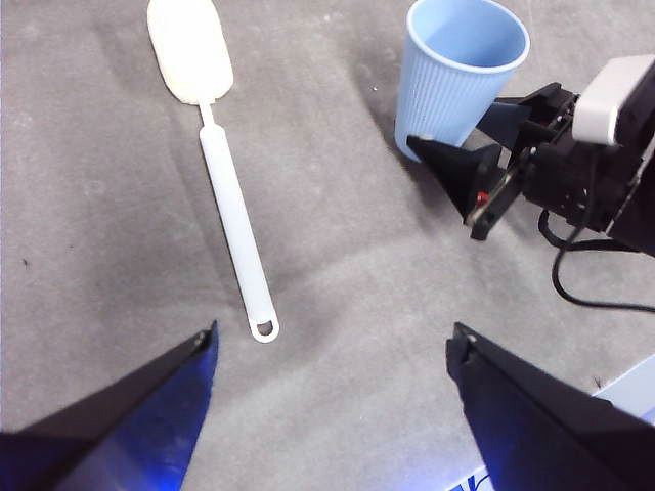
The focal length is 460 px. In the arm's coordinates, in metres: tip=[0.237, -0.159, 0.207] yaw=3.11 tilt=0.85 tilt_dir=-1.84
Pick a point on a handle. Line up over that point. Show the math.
Handle: pixel (251, 278)
Where the gripper would land: (258, 417)
Offset right in the image: about -0.014 m
Offset up in the image: about 0.088 m
Image right, in the arm's axes = (cos(yaw), sin(yaw)) = (cos(3.11), sin(3.11)) = (-1.000, 0.032)
Image up, in the arm's axes = (-sin(yaw), cos(yaw)) = (-0.032, -1.000)
Move = offset right * image right + offset up * image up = -0.014 * (-1.000, 0.032) + 0.088 * (-0.032, -1.000) = (0.011, -0.088) m
Goal = tip + move = (0.237, -0.159) + (0.011, -0.088) = (0.248, -0.247) m
Distance to move = sqrt(0.011^2 + (-0.088)^2) = 0.089 m
Already lined up (within 0.02 m)? 0.089 >= 0.02, so no
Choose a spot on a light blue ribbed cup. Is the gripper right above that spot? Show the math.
Light blue ribbed cup: pixel (465, 45)
Where the gripper would land: (258, 417)
Offset right in the image: about 0.129 m
Offset up in the image: about 0.263 m
Image right, in the arm's axes = (cos(yaw), sin(yaw)) = (cos(3.11), sin(3.11)) = (-1.000, 0.032)
Image up, in the arm's axes = (-sin(yaw), cos(yaw)) = (-0.032, -1.000)
Move = offset right * image right + offset up * image up = 0.129 * (-1.000, 0.032) + 0.263 * (-0.032, -1.000) = (-0.137, -0.259) m
Goal = tip + move = (0.237, -0.159) + (-0.137, -0.259) = (0.100, -0.418) m
Distance to move = sqrt((-0.137)^2 + (-0.259)^2) = 0.293 m
Lined up (within 0.02 m)? 0.293 >= 0.02, so no
